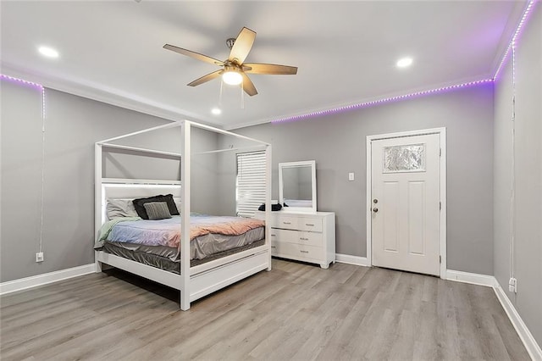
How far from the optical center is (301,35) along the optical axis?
231 centimetres

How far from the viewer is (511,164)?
2.32 meters

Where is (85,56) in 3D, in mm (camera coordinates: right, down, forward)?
(-1989, -1327, 2688)

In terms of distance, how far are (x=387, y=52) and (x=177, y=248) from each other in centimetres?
297

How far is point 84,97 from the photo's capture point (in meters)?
3.61

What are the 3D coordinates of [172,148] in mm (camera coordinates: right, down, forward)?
(-1864, -600, 4746)

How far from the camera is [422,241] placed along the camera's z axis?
11.4 feet

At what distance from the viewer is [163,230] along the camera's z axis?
2.78 m

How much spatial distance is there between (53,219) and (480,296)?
17.3 feet

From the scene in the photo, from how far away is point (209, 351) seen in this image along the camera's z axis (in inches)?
73.3

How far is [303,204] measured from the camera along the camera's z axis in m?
4.41

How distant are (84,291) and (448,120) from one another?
16.5ft

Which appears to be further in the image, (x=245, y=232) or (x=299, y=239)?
(x=299, y=239)

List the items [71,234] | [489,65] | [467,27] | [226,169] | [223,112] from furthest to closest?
[226,169] → [223,112] → [71,234] → [489,65] → [467,27]

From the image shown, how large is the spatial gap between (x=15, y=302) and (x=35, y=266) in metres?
0.55

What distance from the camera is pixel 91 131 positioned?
12.1 feet

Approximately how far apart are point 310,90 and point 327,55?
0.94 meters

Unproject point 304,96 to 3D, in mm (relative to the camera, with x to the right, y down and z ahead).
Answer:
(511, -1287, 3836)

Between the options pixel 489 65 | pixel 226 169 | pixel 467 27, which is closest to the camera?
pixel 467 27

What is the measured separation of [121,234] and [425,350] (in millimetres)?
3381

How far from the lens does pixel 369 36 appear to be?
2342 millimetres

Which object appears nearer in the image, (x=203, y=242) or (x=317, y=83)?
(x=203, y=242)

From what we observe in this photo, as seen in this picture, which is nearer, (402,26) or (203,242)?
(402,26)
